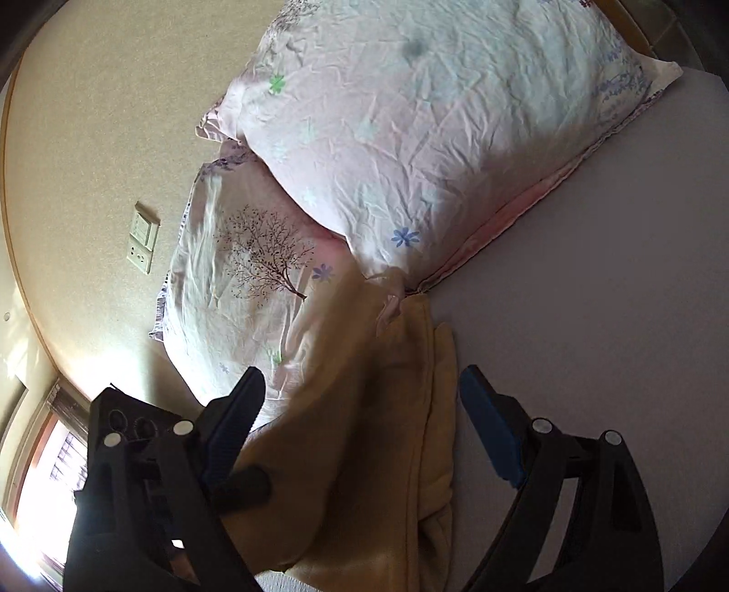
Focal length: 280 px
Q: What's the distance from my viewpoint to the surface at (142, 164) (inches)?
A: Roughly 15.4 inches.
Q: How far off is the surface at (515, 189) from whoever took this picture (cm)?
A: Around 22.4 centimeters.
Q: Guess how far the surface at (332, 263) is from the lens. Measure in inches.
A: 13.6 inches.
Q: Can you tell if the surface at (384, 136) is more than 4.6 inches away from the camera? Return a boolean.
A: True
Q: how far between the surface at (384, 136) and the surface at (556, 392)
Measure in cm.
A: Estimated: 22.0 centimeters.
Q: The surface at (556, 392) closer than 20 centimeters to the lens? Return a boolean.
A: True
